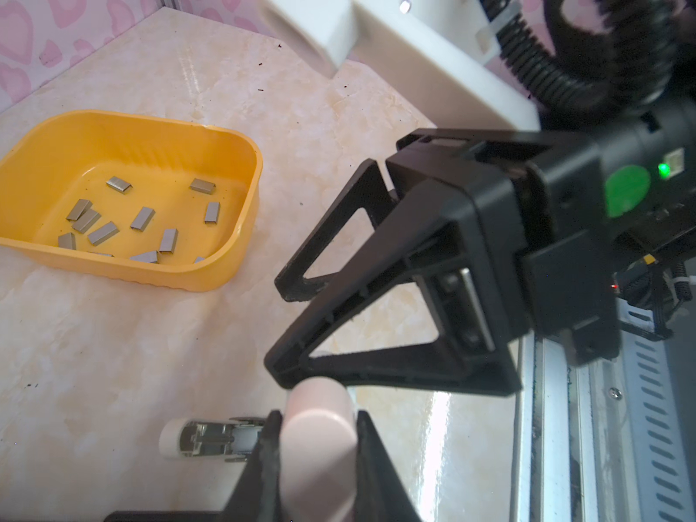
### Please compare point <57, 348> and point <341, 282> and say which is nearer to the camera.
Point <341, 282>

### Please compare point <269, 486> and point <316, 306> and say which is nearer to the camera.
Point <269, 486>

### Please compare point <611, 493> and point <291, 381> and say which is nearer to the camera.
Point <291, 381>

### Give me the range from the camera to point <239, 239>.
Roughly 9.8 inches

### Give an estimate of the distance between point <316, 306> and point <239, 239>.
Roughly 7.1 inches

